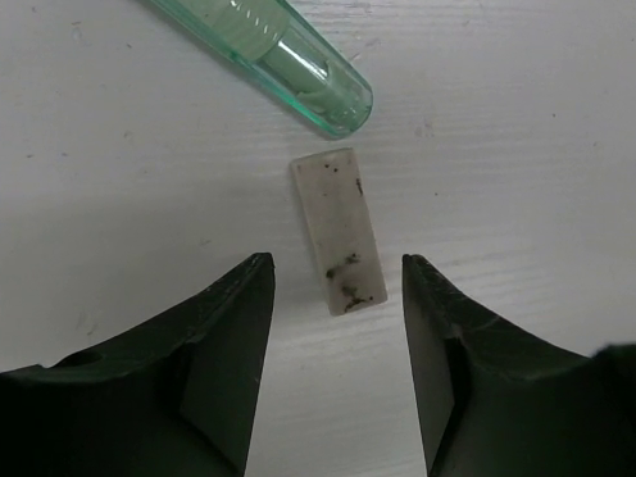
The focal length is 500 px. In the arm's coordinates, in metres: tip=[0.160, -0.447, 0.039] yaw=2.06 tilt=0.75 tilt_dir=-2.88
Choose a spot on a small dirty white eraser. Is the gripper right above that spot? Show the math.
Small dirty white eraser: at (340, 231)
Spot straight below the gripper: (325, 250)
Gap right in the image ≈ 0.006 m
Gap up in the image ≈ 0.006 m
Image right, in the arm's axes = (cos(yaw), sin(yaw)) = (cos(2.06), sin(2.06)) = (-0.470, 0.883)
Image up, in the arm's axes = (-sin(yaw), cos(yaw)) = (-0.883, -0.470)
Move = gap right * image right + gap up * image up = 0.006 * (-0.470, 0.883) + 0.006 * (-0.883, -0.470) = (-0.008, 0.002) m
Target = tip + move = (0.160, -0.447) + (-0.008, 0.002) = (0.152, -0.445) m
Distance to move = sqrt((-0.008)^2 + 0.002^2) = 0.008 m
Lined up (within 0.02 m)? 0.008 < 0.02, so yes
